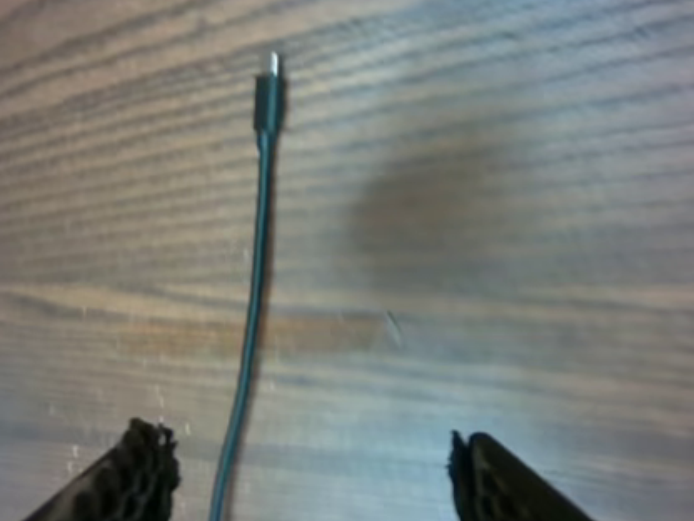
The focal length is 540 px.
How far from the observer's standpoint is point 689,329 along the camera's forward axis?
0.621ft

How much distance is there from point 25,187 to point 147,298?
0.235 ft

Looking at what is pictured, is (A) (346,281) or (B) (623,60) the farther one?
(A) (346,281)

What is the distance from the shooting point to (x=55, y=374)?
24.9cm

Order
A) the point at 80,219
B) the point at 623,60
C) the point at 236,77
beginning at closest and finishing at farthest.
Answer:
the point at 623,60 → the point at 236,77 → the point at 80,219

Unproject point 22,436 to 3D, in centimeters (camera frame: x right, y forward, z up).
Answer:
(-16.2, 26.3, -8.8)

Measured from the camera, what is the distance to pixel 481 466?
3.33 inches

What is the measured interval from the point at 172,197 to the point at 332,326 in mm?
82

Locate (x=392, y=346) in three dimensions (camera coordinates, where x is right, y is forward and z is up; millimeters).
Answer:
(18, 212, -33)

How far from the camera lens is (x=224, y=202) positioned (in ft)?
0.694

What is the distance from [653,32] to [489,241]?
3.21 inches

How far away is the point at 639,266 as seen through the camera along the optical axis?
0.616 feet

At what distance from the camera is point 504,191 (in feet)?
0.624

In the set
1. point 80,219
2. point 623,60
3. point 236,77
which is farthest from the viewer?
point 80,219

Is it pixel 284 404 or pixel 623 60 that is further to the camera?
pixel 284 404

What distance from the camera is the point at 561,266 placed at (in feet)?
0.632

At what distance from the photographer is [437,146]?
0.191 m

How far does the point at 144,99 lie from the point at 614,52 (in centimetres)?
16.7

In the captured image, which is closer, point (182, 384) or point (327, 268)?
point (327, 268)

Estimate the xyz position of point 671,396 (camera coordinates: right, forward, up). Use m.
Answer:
(0.115, 0.196, -0.048)

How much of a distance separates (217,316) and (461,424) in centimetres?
10.7

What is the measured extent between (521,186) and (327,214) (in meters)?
0.070

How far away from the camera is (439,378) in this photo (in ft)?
0.694
